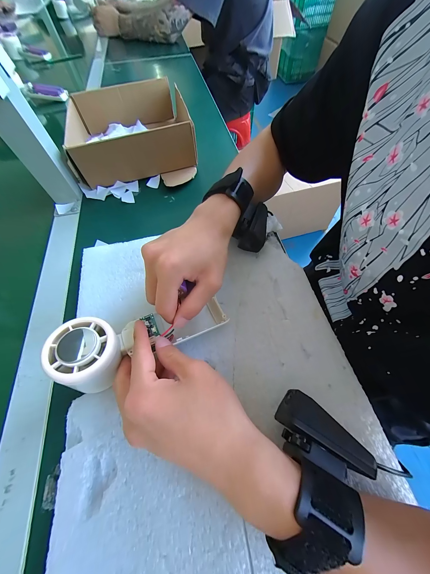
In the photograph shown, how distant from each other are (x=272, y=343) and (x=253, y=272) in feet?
0.306

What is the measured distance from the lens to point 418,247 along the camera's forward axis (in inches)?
6.80

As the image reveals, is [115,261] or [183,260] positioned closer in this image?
[183,260]

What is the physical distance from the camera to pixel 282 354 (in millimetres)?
223

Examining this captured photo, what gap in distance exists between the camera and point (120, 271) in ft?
0.927

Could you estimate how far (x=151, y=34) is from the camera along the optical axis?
0.851m

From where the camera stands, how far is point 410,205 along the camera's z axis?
17.1 cm

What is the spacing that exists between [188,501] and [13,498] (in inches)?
5.99

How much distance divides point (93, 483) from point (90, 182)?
16.11 inches

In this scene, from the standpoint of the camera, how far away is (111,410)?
0.201 m

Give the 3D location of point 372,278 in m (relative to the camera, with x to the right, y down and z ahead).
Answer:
(0.165, -0.008, 0.222)

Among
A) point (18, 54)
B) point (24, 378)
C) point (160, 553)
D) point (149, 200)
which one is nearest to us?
point (160, 553)

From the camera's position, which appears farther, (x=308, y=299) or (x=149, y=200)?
(x=149, y=200)

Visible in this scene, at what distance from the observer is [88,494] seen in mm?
176

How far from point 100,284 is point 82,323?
0.092 meters

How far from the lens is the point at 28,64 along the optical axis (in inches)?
32.09

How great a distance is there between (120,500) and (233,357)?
0.481ft

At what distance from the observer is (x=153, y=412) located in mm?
137

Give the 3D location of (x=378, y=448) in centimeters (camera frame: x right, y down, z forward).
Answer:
(14.2, 13.9, 18.4)

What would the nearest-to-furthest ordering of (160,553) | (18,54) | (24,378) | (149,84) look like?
(160,553) → (24,378) → (149,84) → (18,54)

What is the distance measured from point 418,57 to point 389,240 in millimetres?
133

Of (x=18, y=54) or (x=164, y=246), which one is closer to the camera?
(x=164, y=246)

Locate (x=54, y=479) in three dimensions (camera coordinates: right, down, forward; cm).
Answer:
(-14.1, 17.0, 18.8)
